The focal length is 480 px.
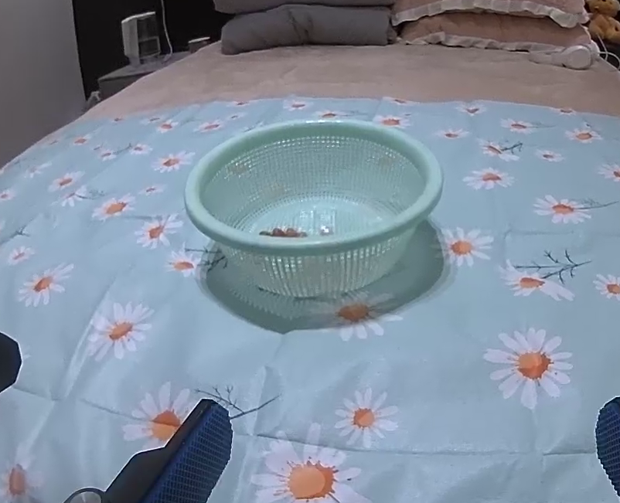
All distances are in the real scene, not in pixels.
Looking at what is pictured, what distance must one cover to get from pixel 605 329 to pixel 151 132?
2.486ft

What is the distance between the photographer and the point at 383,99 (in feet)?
2.710

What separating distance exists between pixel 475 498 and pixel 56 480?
0.263 metres

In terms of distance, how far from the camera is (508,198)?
466 mm

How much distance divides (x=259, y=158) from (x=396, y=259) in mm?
177

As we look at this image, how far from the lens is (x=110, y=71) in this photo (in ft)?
7.240

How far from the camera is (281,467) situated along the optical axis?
0.827ft

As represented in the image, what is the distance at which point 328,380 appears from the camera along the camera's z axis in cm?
29.3

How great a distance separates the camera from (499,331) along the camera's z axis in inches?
12.20

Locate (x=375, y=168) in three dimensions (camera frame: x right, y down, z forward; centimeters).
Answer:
(6.2, -8.1, 45.5)

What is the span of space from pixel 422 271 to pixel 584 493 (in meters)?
0.220

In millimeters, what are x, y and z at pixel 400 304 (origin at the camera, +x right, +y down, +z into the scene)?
(66, 39, 347)

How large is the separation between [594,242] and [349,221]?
23.5 centimetres

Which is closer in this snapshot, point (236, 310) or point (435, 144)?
point (236, 310)

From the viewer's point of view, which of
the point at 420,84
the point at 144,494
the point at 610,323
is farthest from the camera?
the point at 420,84

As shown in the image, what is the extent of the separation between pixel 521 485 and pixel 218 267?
296 mm

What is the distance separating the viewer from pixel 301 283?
347mm

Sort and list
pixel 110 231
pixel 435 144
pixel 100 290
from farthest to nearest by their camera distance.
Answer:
pixel 435 144 → pixel 110 231 → pixel 100 290

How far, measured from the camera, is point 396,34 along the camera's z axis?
1518 millimetres

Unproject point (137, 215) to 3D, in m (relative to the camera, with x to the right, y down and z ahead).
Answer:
(-0.196, -0.041, 0.512)

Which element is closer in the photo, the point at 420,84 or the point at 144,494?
the point at 144,494

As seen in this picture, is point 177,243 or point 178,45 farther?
point 178,45

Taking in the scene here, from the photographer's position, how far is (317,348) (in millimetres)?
314
